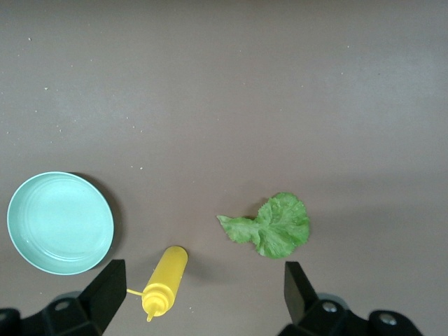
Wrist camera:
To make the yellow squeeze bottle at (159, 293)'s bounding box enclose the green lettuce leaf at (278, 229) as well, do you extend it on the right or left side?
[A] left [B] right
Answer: B
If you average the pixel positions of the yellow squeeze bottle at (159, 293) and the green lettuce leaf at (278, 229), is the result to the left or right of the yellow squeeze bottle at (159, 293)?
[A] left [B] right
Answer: B
